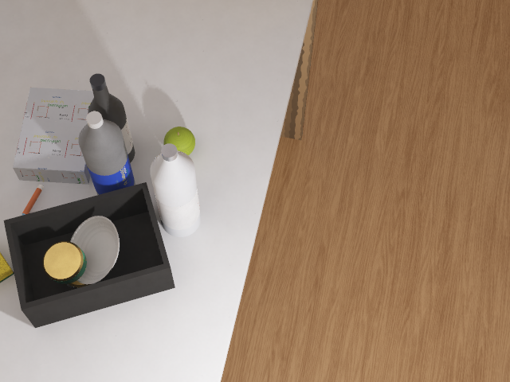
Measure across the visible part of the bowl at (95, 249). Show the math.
Physical size: about 13.4 cm
Edge pixels: (90, 217), (101, 279)
Size in the image = sqrt((101 - 90)^2 + (279 - 217)^2) = 63 px
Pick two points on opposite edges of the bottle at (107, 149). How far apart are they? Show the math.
Physical size: about 8.3 cm
Edge pixels: (83, 156), (124, 145)
Size in the image = sqrt((124 - 83)^2 + (156 - 145)^2) = 42 px
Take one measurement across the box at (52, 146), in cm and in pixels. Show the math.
Physical size: about 22.0 cm
Edge pixels: (50, 182), (56, 89)
Size in the image = sqrt((56 - 50)^2 + (182 - 89)^2) = 93 px
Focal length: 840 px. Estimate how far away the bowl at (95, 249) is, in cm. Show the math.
Distance = focal length * physical size / size in the image = 840 * 13.4 / 63 = 178.7 cm
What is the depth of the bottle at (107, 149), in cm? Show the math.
Distance = focal length * physical size / size in the image = 840 * 8.3 / 42 = 166.0 cm
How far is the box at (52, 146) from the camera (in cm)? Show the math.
Distance = focal length * physical size / size in the image = 840 * 22.0 / 93 = 198.7 cm
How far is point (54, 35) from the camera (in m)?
2.068
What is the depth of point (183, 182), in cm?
162.1
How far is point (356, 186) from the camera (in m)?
2.736
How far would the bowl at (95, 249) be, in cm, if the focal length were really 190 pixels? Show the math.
Distance = focal length * physical size / size in the image = 190 * 13.4 / 63 = 40.4 cm
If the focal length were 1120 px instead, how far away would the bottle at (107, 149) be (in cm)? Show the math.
Distance = focal length * physical size / size in the image = 1120 * 8.3 / 42 = 221.3 cm
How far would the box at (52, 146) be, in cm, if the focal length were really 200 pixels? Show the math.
Distance = focal length * physical size / size in the image = 200 * 22.0 / 93 = 47.3 cm
